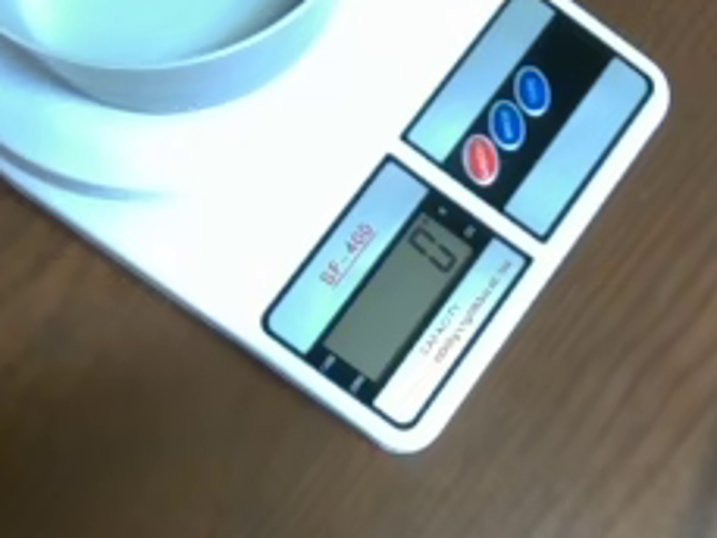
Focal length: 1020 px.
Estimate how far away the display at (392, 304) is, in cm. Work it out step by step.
Real size ~ 5.2 cm
Opposite edges: (348, 364), (449, 229)
Size in the image = sqrt((449 - 348)**2 + (364 - 229)**2) = 169 px
Distance = focal length * real size / size in the image = 1020 * 5.2 / 169 = 31.4 cm
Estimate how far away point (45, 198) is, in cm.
30.4
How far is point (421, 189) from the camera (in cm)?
31.1
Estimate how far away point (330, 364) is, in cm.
30.1
